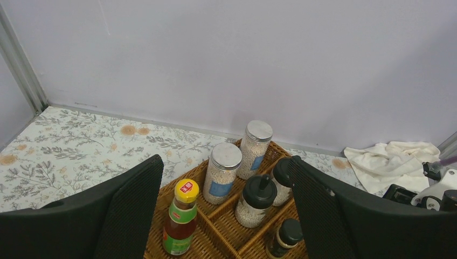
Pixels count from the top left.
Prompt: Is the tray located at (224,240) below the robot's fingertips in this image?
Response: Yes.

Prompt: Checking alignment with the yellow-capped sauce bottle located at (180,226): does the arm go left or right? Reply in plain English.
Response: My answer: left.

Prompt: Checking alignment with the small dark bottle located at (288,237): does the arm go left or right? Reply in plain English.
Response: My answer: right.

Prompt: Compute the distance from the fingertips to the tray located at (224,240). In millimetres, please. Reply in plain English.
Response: Looks like 312 millimetres.

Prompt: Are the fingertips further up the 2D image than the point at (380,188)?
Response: Yes.

